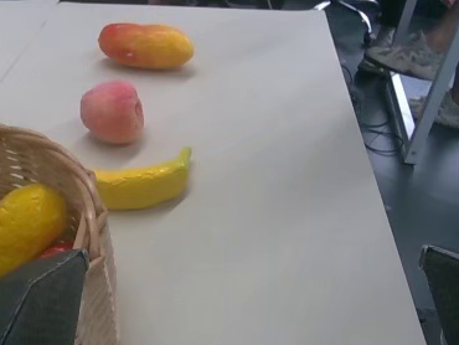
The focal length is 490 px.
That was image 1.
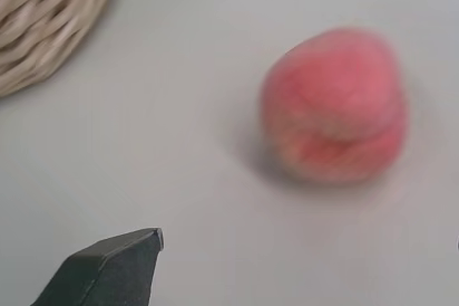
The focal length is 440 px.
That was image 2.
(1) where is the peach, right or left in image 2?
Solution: right
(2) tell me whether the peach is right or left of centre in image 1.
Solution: left
